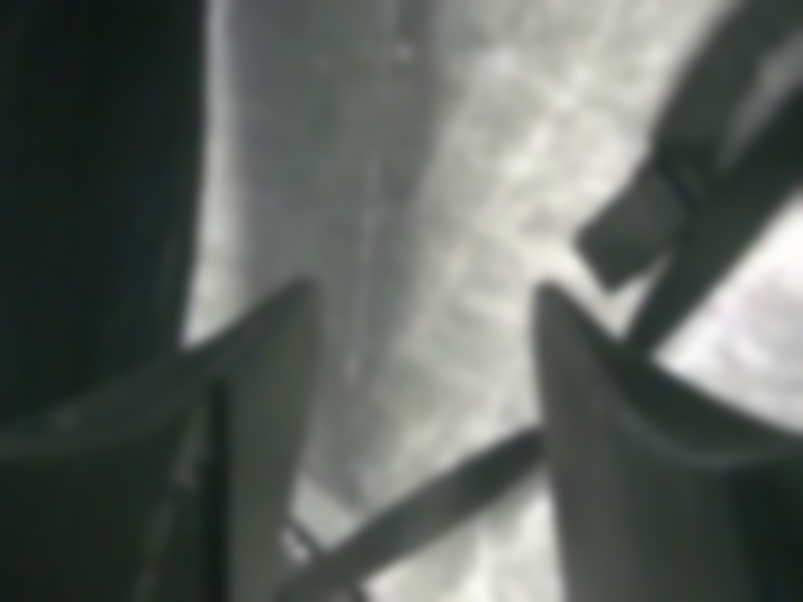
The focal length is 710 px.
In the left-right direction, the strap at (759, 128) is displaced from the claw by 8 centimeters right.
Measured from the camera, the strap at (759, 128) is 17 centimeters away.
